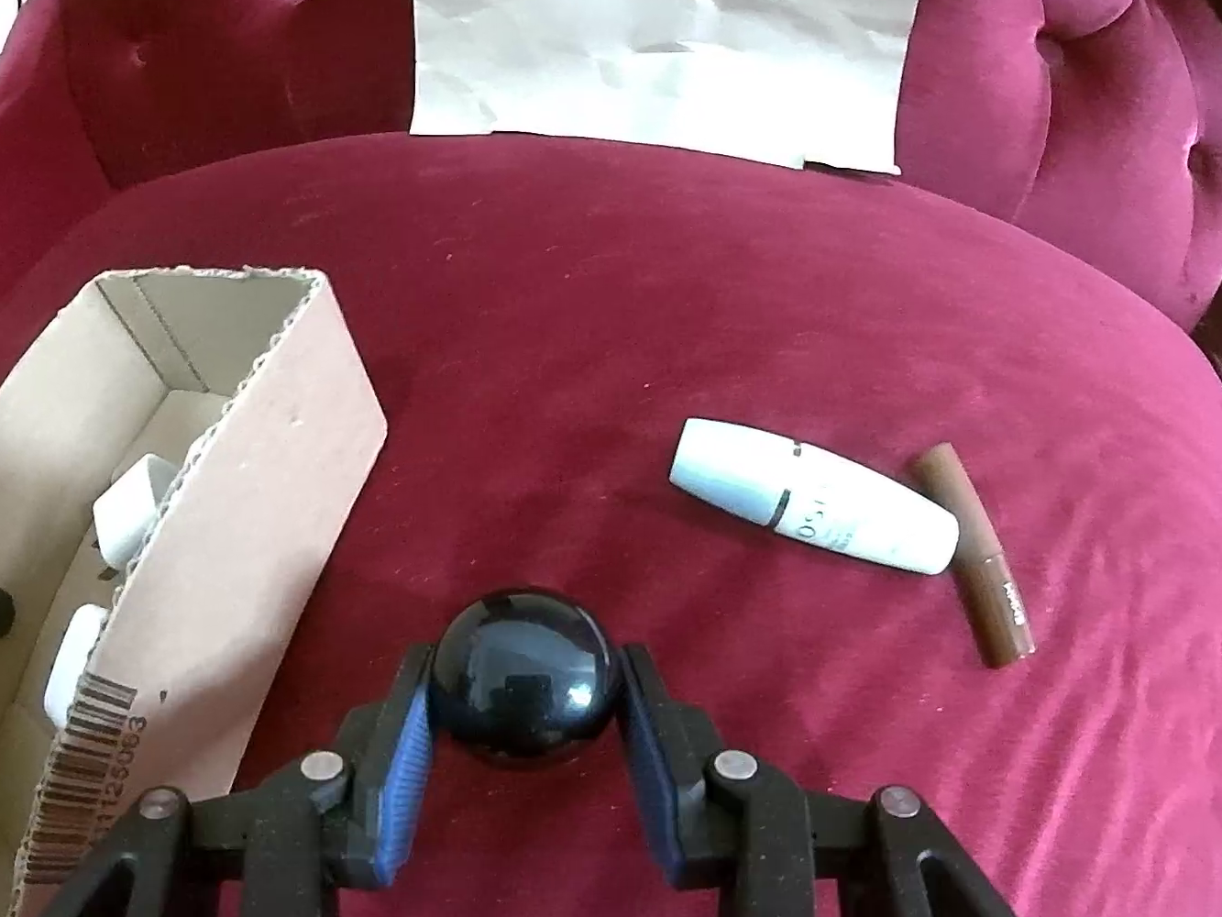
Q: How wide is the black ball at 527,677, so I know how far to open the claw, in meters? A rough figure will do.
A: It measures about 0.04m.
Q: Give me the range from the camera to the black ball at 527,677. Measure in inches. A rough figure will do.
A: 4in.
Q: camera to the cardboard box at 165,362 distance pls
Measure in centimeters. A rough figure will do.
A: 19cm, roughly.
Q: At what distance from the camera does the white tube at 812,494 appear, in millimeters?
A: Maybe 137mm.
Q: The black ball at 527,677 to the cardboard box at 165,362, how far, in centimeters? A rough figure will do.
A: Best guess: 19cm.
